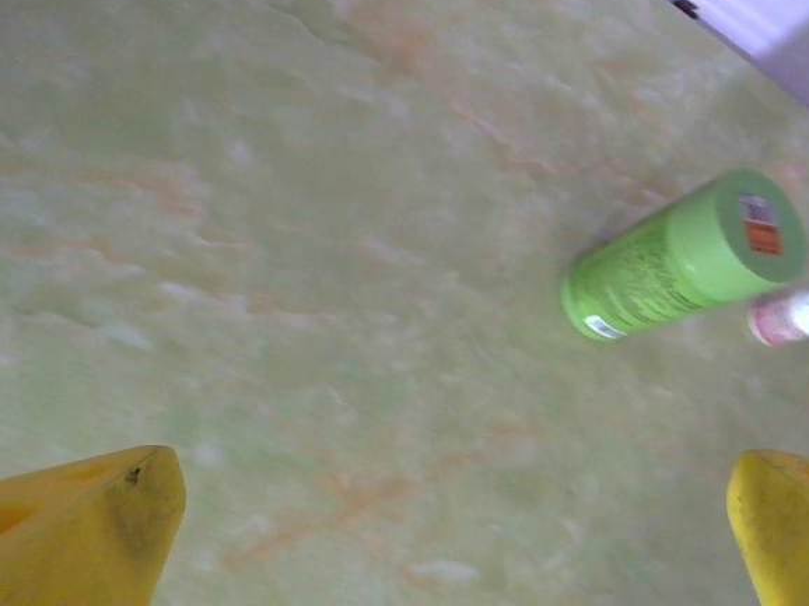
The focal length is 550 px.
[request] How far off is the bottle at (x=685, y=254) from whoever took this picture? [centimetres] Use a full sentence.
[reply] Seen from the camera, the bottle at (x=685, y=254) lies at a depth of 22.0 cm.
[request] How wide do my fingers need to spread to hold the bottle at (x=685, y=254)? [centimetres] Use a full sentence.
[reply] Edge to edge, the bottle at (x=685, y=254) spans 4.7 cm.
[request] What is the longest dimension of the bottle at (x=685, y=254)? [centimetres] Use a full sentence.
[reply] The longest side of the bottle at (x=685, y=254) is approximately 11.4 cm.
